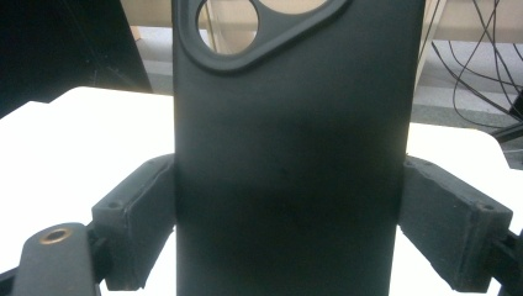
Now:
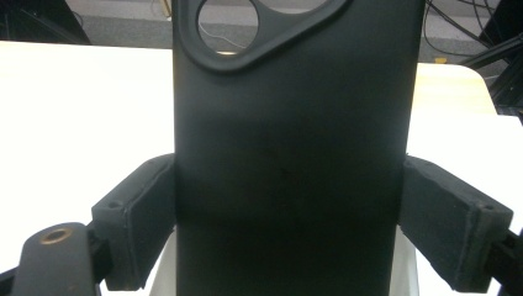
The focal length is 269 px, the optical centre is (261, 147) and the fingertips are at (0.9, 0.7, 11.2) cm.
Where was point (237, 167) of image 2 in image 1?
[331, 158]
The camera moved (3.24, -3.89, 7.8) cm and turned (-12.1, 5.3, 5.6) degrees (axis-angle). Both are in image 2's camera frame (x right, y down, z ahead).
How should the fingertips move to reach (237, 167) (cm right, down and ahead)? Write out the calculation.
Match in image 1: (331, 158)
Lens distortion: small
Corrected for the turn = (331, 158) rotated by (12.1, -5.3, -5.6) degrees = (304, 95)
Shift in y = 95 − 167 = -72 px
Pixels from centre = 95 − 147 = -52 px
Depth = (focal length × move down − pixels from centre × move ahead) / shift = (269 × (-3.89) − (-52) × 7.8) / (-72) = (-1046.41 − (-405.6)) / (-72) = -640.81 / (-72) = 8.9 cm
Right of the camera = (x − centre x) × depth / focal length = (237 − 261) × 8.9 / 269 = -0.8 cm
Down from the camera = (y − centre y) × depth / focal length = (167 − 147) × 8.9 / 269 = 0.7 cm
Offset = (right, down, depth) − fingertips = (-0.8, 0.7, 8.9) − (0.9, 0.7, 11.2) = (-1.7, 0.0, -2.3) cm
Between the fingers? yes
